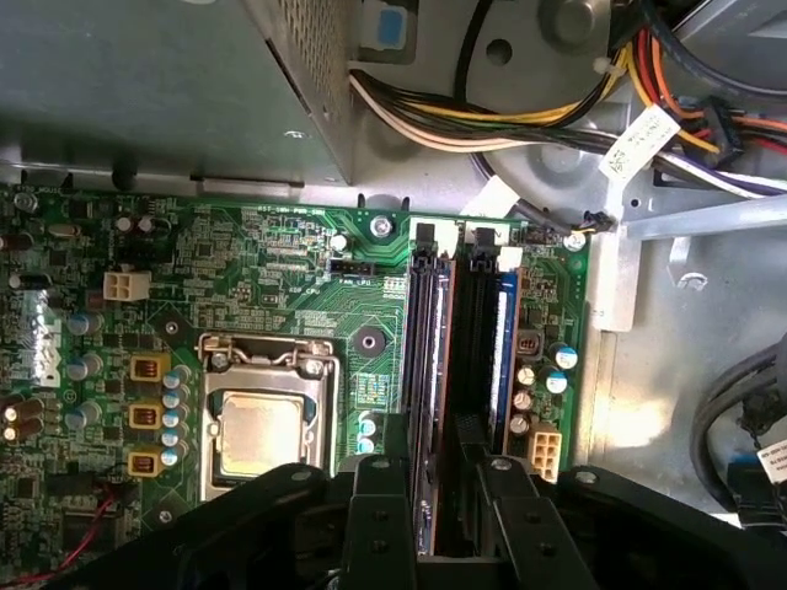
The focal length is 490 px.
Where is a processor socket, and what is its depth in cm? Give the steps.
Location: (272, 386)
Endpoints: (202, 417), (335, 416)
Size in pixels = sqrt((335 - 202)^2 + (417 - 416)^2) = 133 px
True size ≈ 5.0 cm
Distance = focal length * true size / size in pixels = 490 * 5.0 / 133 = 18.4 cm
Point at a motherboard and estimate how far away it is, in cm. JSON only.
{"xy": [198, 343], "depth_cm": 18.3}
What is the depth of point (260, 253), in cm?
18.1
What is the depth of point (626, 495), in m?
0.095
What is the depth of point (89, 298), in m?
0.178
